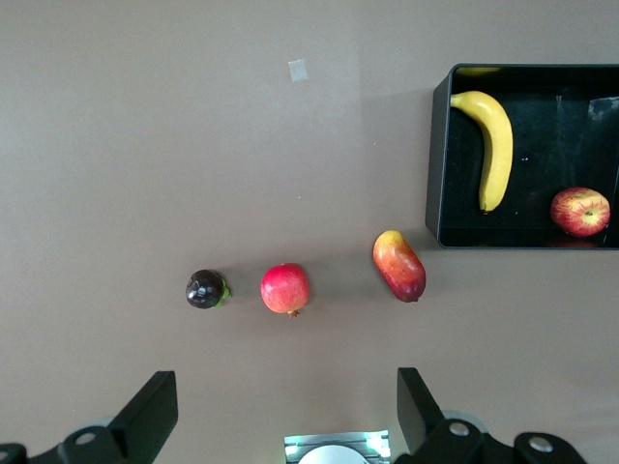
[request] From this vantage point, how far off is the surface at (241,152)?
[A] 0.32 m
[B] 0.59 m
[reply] [B]
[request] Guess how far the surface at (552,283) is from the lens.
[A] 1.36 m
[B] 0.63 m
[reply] [B]
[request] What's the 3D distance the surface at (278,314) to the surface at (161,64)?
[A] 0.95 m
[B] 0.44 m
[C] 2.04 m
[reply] [B]
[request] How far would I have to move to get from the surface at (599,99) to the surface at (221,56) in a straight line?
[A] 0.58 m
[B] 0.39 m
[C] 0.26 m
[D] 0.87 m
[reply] [A]
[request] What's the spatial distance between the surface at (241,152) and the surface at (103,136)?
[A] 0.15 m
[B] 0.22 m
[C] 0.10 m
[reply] [B]
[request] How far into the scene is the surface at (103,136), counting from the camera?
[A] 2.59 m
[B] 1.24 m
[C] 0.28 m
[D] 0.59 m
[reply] [D]
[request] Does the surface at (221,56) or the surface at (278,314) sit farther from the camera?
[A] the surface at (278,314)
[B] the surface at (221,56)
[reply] [A]
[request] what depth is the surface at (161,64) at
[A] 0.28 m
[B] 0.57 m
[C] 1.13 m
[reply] [B]
